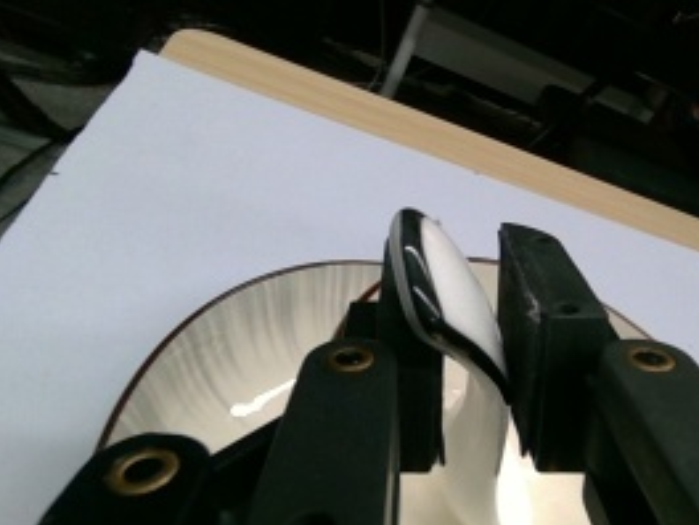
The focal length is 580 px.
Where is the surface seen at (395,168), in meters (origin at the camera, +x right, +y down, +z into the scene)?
(0.026, -0.051, 0.315)

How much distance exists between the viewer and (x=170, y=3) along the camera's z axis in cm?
160.2

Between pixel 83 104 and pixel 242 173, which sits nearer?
pixel 242 173

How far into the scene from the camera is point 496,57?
156.3 cm

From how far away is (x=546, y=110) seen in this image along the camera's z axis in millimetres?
1204

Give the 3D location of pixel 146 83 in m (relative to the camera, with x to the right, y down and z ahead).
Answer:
(-0.096, -0.086, 0.295)

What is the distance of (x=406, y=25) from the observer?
5.361 feet

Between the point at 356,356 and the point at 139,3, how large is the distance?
5.002 ft

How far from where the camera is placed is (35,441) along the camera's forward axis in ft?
0.521

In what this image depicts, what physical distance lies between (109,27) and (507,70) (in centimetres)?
98.3

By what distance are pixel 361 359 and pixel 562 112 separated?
3.984 ft

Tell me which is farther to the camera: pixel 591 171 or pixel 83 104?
pixel 83 104

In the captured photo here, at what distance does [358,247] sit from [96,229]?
0.100 m

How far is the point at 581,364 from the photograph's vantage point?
77 mm

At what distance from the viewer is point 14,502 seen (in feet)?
0.482

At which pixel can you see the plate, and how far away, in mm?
[221,340], 169 mm

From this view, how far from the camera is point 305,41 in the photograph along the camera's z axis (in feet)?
5.379

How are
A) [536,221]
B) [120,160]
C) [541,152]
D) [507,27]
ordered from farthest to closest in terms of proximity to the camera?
[507,27] > [541,152] > [536,221] > [120,160]
